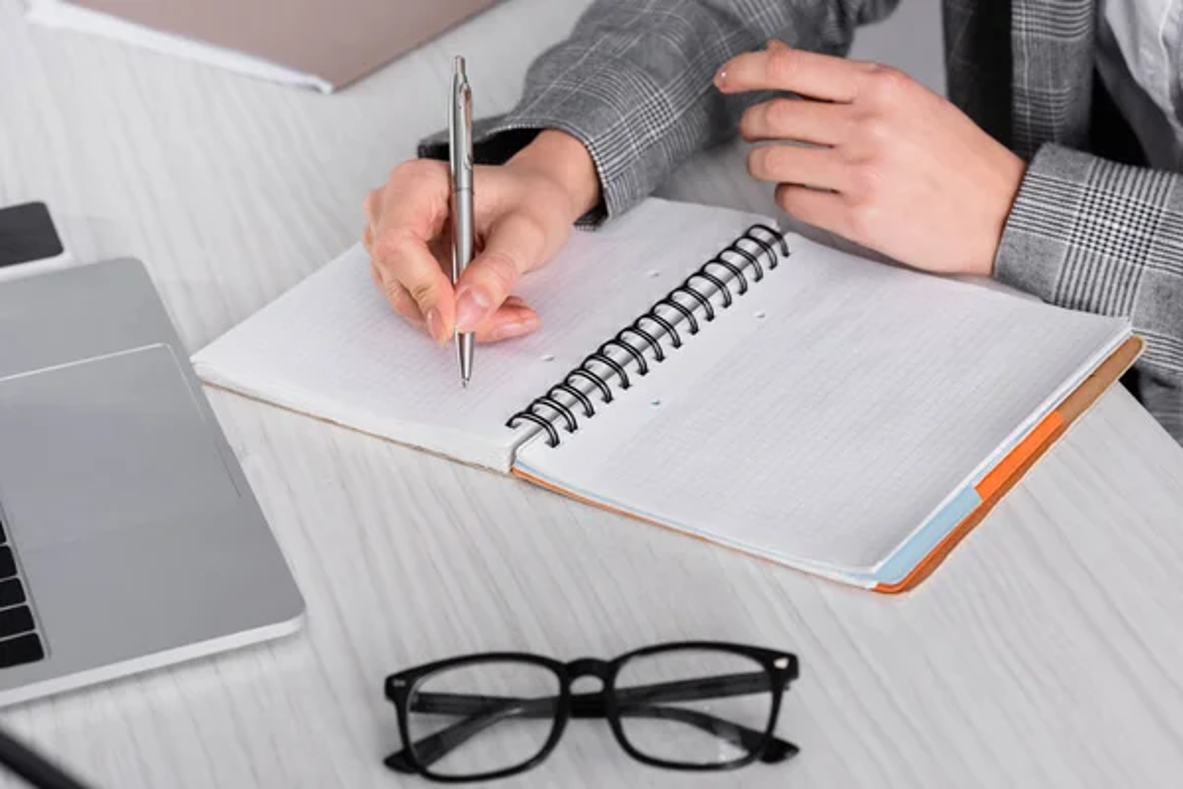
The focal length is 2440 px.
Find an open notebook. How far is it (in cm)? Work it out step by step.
Position in the image: (714, 389)
Edges: (209, 350), (1077, 413)
Size in the image = √((1077 - 209)² + (413 - 350)²) = 870 px
Real size ≈ 34.3 cm
Distance from the camera = focal length · real size / size in the image = 2440 · 34.3 / 870 = 96.2 cm
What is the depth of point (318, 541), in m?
0.911
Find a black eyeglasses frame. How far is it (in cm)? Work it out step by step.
Position in the image: (598, 705)
Edges: (397, 713), (783, 693)
Size in the image = √((783 - 397)² + (713 - 693)²) = 387 px
Real size ≈ 13.1 cm
Distance from the camera = focal length · real size / size in the image = 2440 · 13.1 / 387 = 82.6 cm
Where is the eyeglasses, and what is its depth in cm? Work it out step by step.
Position in the image: (631, 701)
Edges: (399, 720), (781, 693)
Size in the image = √((781 - 399)² + (720 - 693)²) = 383 px
Real size ≈ 13.0 cm
Distance from the camera = focal length · real size / size in the image = 2440 · 13.0 / 383 = 82.8 cm
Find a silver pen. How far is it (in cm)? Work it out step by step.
Position in the image: (460, 200)
Edges: (460, 58), (464, 385)
Size in the image = √((464 - 460)² + (385 - 58)²) = 327 px
Real size ≈ 12.9 cm
Distance from the camera = focal length · real size / size in the image = 2440 · 12.9 / 327 = 96.3 cm
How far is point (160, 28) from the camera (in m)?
1.255
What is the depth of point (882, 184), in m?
1.042
